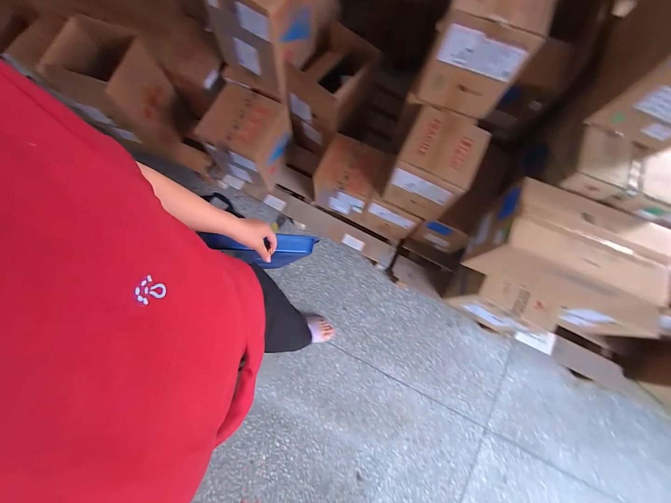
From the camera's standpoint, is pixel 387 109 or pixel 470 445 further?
pixel 387 109

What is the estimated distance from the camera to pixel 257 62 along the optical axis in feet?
3.06

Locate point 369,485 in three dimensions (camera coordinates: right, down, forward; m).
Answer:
(0.129, 0.883, 1.073)

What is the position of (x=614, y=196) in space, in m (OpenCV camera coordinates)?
(0.654, -0.129, 0.667)

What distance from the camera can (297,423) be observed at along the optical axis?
113.1 cm

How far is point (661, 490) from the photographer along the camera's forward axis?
1067 mm

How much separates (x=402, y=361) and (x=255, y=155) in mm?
991

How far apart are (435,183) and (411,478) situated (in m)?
1.09

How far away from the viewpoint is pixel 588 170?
666mm

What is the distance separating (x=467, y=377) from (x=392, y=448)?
0.42 metres

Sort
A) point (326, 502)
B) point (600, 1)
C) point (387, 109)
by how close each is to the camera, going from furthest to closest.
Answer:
point (387, 109)
point (326, 502)
point (600, 1)

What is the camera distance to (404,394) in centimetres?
116.8

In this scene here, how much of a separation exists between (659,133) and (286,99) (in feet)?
3.38

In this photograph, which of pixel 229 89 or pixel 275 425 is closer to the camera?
pixel 229 89

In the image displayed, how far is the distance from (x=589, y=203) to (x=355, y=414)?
1.04 m

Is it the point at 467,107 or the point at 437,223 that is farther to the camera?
the point at 437,223

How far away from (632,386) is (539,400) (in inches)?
12.53

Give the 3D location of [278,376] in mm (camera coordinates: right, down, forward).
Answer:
(-234, 517, 1175)

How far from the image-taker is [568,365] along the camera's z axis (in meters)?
1.14

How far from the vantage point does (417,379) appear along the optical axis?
1.18 metres

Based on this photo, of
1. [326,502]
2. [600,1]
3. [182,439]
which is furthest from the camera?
[326,502]

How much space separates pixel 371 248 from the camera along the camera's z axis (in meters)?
1.18

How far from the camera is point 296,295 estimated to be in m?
1.24
